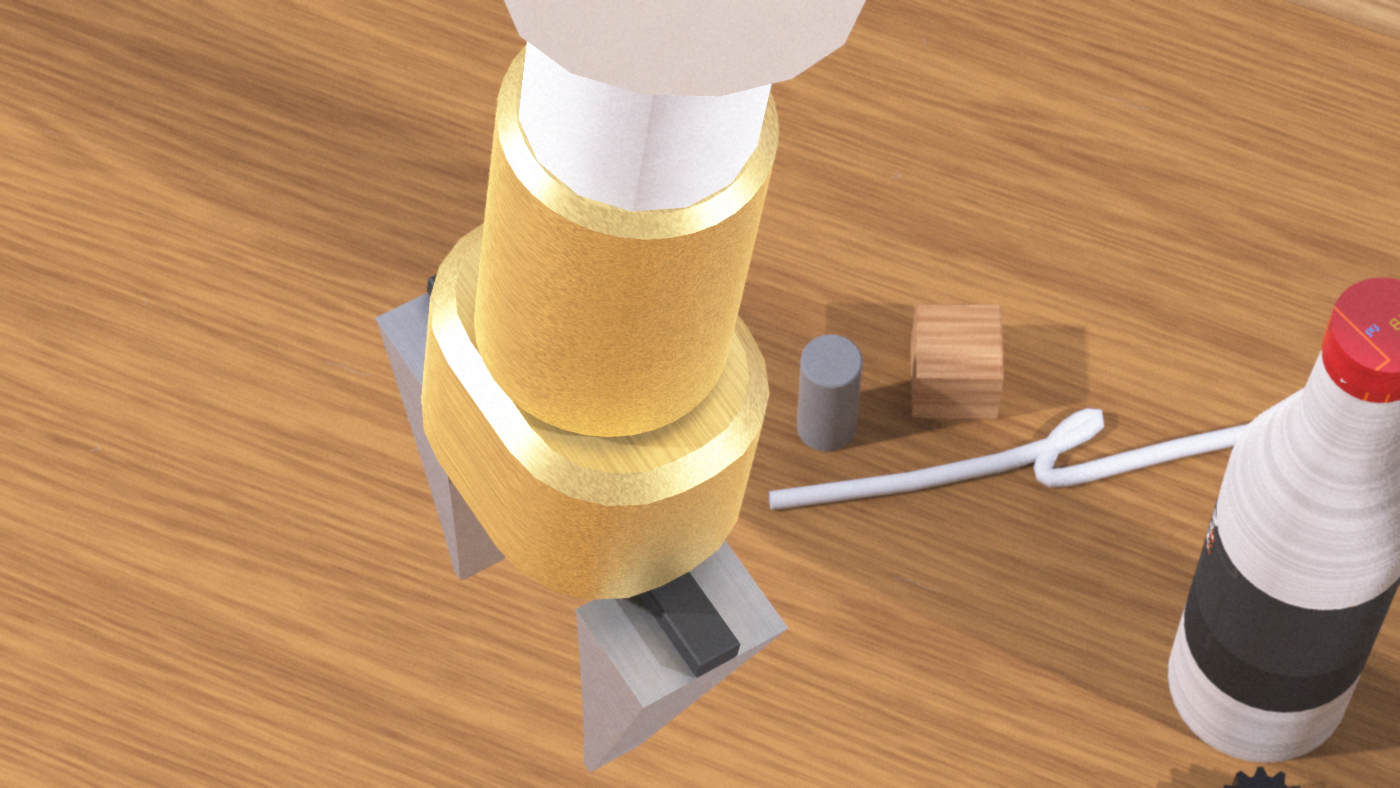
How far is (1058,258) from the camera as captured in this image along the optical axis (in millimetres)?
1194

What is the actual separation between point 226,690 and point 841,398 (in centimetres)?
22.6

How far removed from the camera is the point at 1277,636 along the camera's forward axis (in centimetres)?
101.9

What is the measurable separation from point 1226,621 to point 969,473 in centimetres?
13.9

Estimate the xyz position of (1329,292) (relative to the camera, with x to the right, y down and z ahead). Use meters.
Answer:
(0.222, -0.036, 1.187)

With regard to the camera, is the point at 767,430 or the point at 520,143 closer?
the point at 520,143

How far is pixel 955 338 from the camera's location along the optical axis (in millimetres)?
1143

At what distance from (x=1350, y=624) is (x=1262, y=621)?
0.086 ft

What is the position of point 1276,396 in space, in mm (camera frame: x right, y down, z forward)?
(200, 1, 1167)

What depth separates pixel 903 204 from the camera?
120.4 cm

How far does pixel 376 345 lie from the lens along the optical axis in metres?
1.175

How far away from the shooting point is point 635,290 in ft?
1.844

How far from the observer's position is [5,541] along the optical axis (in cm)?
113.6

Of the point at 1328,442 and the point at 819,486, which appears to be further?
the point at 819,486

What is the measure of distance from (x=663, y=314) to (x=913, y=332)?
0.595 meters

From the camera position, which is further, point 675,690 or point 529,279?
point 675,690

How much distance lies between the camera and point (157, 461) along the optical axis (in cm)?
115.2

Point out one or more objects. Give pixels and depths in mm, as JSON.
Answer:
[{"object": "cube", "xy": [956, 361], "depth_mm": 1139}, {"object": "bottle", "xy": [1300, 549], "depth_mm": 976}]
